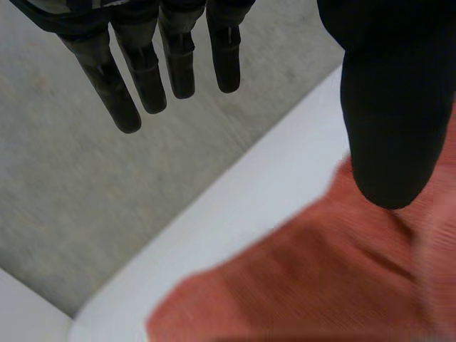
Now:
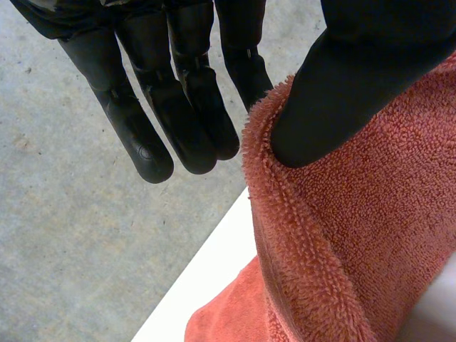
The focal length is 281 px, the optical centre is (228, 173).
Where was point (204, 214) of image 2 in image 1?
[197, 177]
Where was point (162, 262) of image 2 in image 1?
[152, 213]
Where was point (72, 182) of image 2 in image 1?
[79, 126]
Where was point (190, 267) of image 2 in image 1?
[177, 221]
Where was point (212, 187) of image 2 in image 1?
[208, 153]
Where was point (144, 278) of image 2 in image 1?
[133, 224]
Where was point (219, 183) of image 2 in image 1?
[215, 150]
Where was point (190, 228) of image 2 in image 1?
[182, 187]
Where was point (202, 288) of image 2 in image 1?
[186, 238]
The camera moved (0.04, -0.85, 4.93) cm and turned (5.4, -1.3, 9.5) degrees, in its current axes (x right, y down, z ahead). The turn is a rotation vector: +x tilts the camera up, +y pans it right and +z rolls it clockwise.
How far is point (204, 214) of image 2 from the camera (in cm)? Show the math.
In image 1: (197, 177)
Lens distortion: small
Without the rotation = (197, 177) rotated by (-5.4, 1.3, -9.5) degrees = (207, 208)
Disparity in y = 208 - 214 = -6 px, too small to triangulate
Depth ≈ 63.4 cm
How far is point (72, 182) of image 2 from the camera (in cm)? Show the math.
In image 1: (79, 126)
Lens distortion: small
Without the rotation = (79, 126) rotated by (-5.4, 1.3, -9.5) degrees = (85, 177)
Disparity in x = 85 - 72 = 13 px
Pixels from centre = 85 - 228 = -143 px
Depth = (focal length × move right - pixels from centre × move ahead) / disparity = (281 × 0.04 - (-143) × 4.93) / 13 = (11.24 - (-704.99)) / 13 = 716.23 / 13 = 55.1 cm
